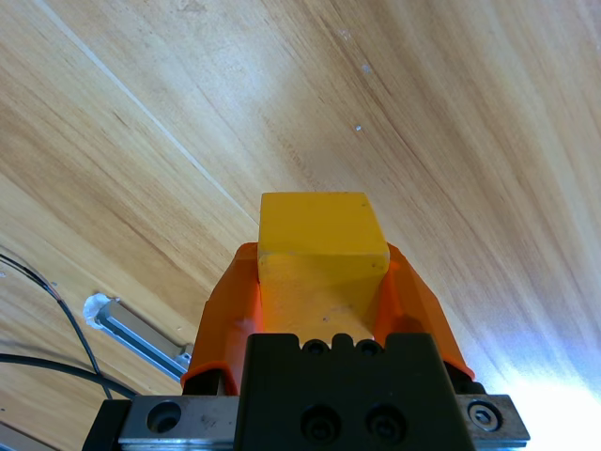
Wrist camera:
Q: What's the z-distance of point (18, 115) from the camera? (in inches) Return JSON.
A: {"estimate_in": 7.4}
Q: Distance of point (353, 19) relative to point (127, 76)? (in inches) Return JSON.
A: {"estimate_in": 4.5}
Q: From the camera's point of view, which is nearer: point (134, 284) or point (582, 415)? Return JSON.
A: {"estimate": "point (134, 284)"}
